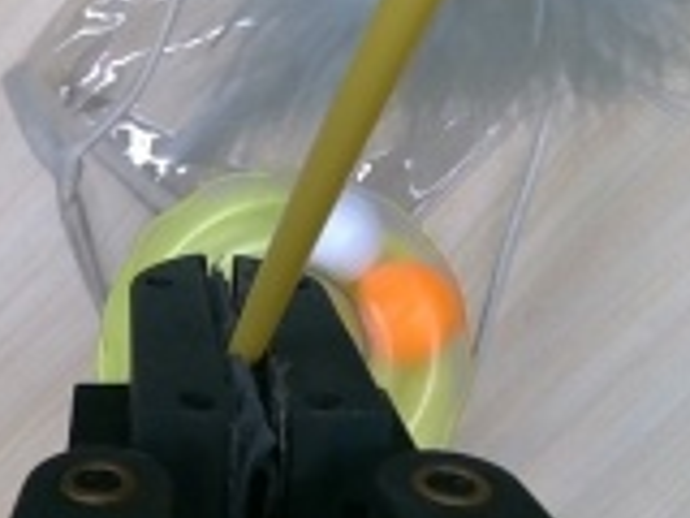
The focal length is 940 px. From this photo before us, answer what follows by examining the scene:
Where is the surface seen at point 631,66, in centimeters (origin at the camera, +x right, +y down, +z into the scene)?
(12.6, -8.7, 46.7)

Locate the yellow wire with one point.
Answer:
[390,75]

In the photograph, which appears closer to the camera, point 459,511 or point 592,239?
point 459,511

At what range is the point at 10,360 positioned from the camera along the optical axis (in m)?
0.466

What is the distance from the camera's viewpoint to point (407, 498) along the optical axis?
75 millimetres

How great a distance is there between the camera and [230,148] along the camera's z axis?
460 mm

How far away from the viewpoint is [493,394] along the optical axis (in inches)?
18.22

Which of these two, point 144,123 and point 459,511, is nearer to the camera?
point 459,511

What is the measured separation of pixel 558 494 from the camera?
46.1 cm

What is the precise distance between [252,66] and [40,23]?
115 millimetres

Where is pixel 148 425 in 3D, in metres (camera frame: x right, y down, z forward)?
(-0.018, 0.015, 0.085)

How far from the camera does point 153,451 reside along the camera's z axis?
0.278 feet

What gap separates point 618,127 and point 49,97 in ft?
0.899

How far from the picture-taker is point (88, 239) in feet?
1.533

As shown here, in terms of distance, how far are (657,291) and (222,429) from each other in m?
0.406

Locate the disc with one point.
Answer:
(183, 230)

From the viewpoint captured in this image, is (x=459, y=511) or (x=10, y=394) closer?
(x=459, y=511)

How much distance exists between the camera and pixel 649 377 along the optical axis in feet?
1.517

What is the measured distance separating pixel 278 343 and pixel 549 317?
1.229 ft
